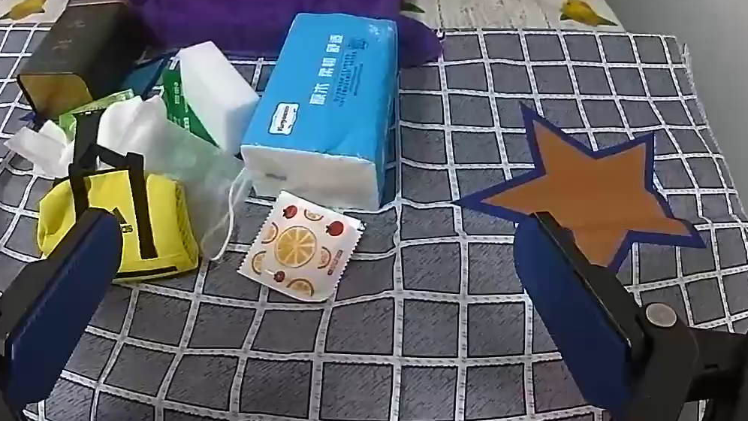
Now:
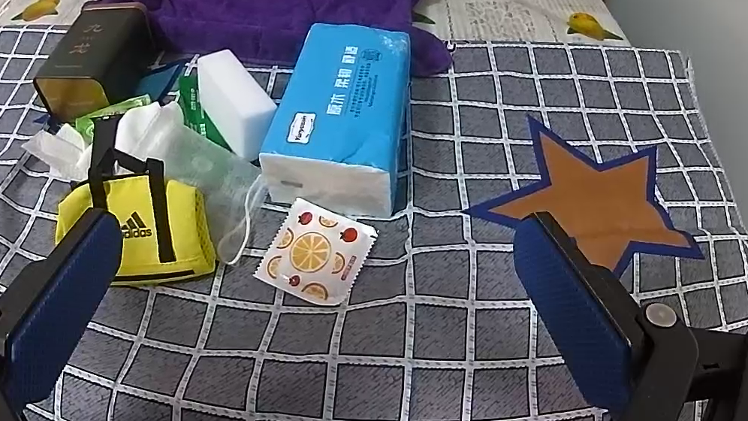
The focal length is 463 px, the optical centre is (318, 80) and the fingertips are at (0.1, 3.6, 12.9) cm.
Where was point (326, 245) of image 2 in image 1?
[311, 239]
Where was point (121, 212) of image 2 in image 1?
[106, 209]
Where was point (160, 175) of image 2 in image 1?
[140, 169]
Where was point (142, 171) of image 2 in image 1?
[122, 166]
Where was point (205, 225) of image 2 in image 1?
[187, 221]
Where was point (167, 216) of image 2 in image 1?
[147, 212]
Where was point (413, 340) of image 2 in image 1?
[402, 337]
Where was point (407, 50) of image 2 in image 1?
[394, 38]
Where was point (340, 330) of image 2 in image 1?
[326, 327]
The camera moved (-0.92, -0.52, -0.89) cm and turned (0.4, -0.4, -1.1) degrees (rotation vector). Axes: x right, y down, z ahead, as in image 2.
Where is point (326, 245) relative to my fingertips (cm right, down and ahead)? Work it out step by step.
Same point in image 1: (311, 239)
Lens distortion: small
Without the rotation = (311, 239) rotated by (-0.4, 0.4, 1.1) degrees = (311, 242)
Disparity in x = 311 - 326 = -15 px
Pixels from centre = 311 - 318 = -7 px
Depth = (focal length * move right - pixels from centre * move ahead) / disparity = (463 * (-0.92) - (-7) * (-0.89)) / (-15) = (-425.96 - 6.23) / (-15) = -432.19 / (-15) = 28.8 cm
Right of the camera ≈ 0.5 cm
Down from the camera ≈ 10.7 cm
From the fingertips = (right, down, depth) - fingertips = (0.5, 10.7, 28.8) - (0.1, 3.6, 12.9) = (0.4, 7.1, 15.9) cm
Would closing now pinch that exact spot? no
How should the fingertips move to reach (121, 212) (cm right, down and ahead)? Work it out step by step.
Same point in image 1: (106, 209)
Lens distortion: too large to triangulate
Depth by eye ≈ 28.6 cm
Right of the camera ≈ -13.4 cm
Down from the camera ≈ 9.0 cm
From the fingertips = (right, down, depth) - fingertips = (-13.4, 9.0, 28.6) - (0.1, 3.6, 12.9) = (-13.5, 5.4, 15.7) cm
Would closing now pinch that exact spot? no
